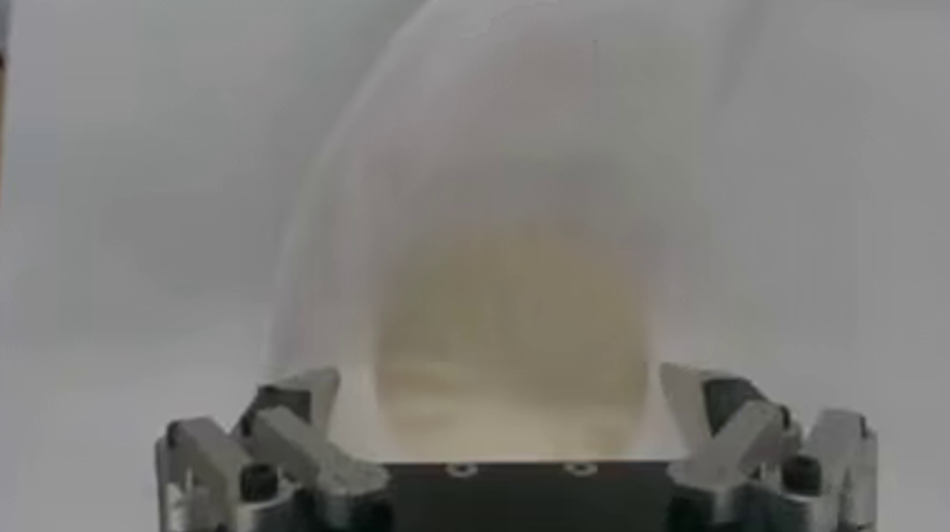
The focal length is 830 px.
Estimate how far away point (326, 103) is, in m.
0.248
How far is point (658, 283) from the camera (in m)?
0.255
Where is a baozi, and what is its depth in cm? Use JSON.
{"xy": [503, 310], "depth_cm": 24.9}
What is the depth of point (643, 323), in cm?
25.6
